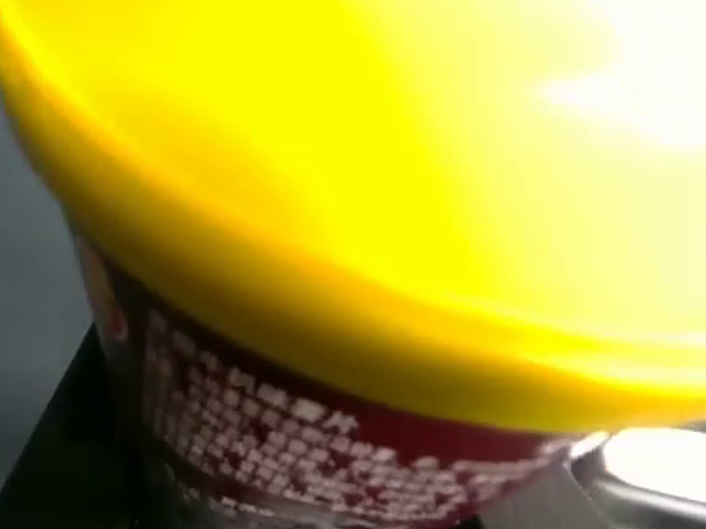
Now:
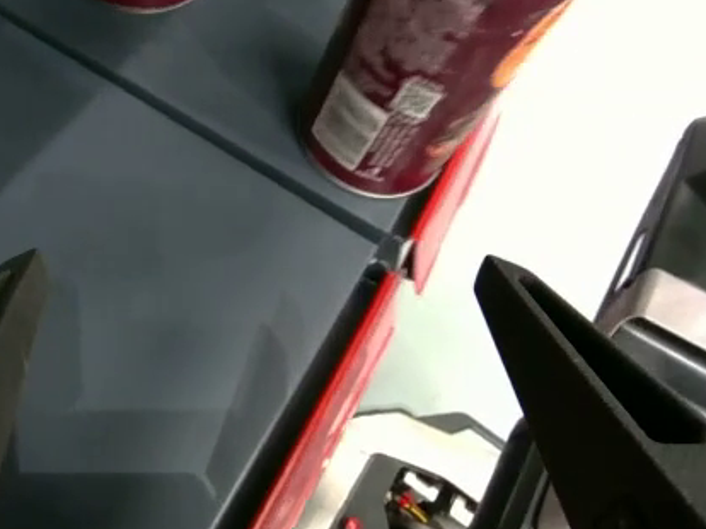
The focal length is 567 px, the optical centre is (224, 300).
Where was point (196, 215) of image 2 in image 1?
out of view
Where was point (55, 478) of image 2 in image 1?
out of view
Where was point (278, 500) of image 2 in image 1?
out of view
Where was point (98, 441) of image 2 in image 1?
out of view
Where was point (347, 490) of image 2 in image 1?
out of view
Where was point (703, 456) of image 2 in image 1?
on the gripper
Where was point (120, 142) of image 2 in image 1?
out of view
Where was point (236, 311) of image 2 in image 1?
out of view
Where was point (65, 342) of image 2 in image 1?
out of view
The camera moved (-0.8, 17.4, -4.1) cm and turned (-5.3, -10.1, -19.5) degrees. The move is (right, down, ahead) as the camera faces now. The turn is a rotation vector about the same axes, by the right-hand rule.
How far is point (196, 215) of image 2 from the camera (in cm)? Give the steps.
Same point in image 1: out of view, so can't triangulate
Depth ≈ 22.3 cm
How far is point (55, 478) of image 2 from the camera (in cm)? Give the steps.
Same point in image 1: out of view, so can't triangulate
Depth ≈ 17.8 cm
